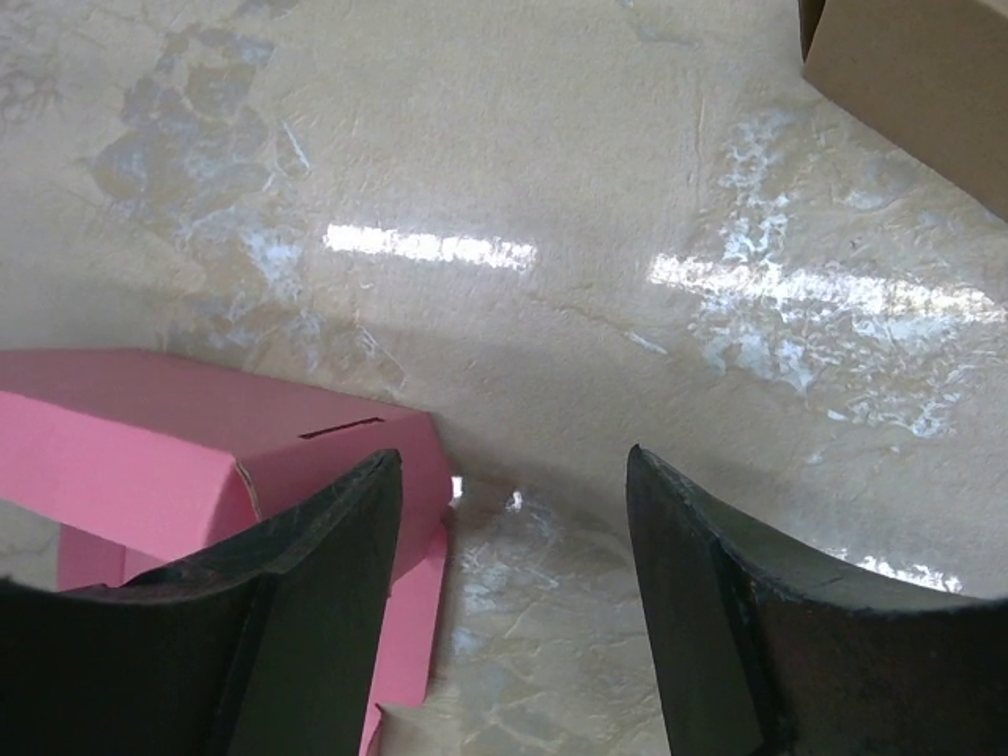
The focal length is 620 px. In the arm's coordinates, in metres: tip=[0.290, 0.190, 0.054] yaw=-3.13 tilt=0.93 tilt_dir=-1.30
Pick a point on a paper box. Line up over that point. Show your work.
Paper box: pixel (915, 66)
Where the gripper would land: (554, 448)
Error right in the image ≈ 0.086 m
Error up in the image ≈ 0.083 m
Image right, in the arm's axes = (cos(yaw), sin(yaw)) = (cos(-3.13), sin(-3.13)) = (-1.000, -0.012)
Image up, in the arm's axes = (-sin(yaw), cos(yaw)) = (0.012, -1.000)
Move = error right × image right + error up × image up = 0.086 × (-1.000, -0.012) + 0.083 × (0.012, -1.000) = (-0.085, -0.084) m
Target = tip + move = (0.290, 0.190) + (-0.085, -0.084) = (0.205, 0.106) m
Distance to move = √((-0.085)² + (-0.084)²) = 0.120 m
Lined up already (within 0.02 m)? 0.120 ≥ 0.02, so no
